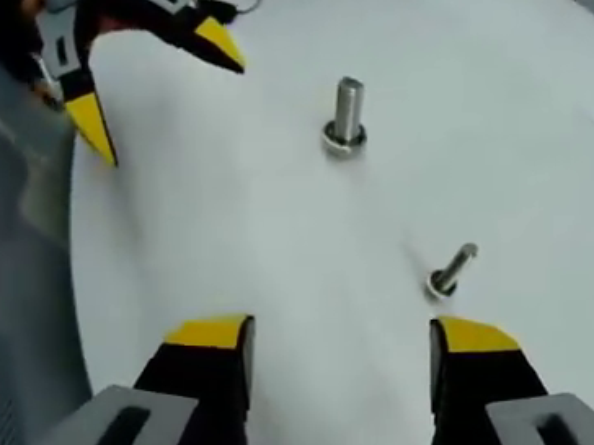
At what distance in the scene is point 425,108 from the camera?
31.0cm

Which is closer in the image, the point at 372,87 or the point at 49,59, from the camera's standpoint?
the point at 49,59

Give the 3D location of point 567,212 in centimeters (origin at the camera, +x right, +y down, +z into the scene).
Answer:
(23.6, 0.1, 23.7)

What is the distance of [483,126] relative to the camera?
295mm

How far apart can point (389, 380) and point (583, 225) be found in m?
0.22

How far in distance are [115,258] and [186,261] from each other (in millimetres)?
59

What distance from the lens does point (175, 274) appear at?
0.741 feet

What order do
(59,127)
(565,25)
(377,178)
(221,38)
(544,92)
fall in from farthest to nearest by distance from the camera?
1. (565,25)
2. (544,92)
3. (59,127)
4. (377,178)
5. (221,38)

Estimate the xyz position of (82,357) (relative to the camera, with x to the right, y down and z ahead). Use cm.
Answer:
(-15.2, 10.1, 19.8)

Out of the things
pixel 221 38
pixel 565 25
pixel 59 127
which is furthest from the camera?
pixel 565 25

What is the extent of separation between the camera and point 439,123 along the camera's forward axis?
299 millimetres

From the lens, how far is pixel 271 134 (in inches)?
11.57

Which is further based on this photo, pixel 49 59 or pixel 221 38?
pixel 221 38

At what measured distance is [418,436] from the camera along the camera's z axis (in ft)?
0.54

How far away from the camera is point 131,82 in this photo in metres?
0.35

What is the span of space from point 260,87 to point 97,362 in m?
0.29

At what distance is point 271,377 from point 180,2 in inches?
10.26

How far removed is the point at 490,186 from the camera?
257 millimetres

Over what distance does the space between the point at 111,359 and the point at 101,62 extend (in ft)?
1.25

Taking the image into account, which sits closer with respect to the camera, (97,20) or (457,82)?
(97,20)

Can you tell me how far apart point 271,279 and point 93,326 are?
0.13 meters

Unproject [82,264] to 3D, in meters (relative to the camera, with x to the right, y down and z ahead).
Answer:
(-0.164, 0.038, 0.228)

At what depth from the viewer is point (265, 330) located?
0.21 m
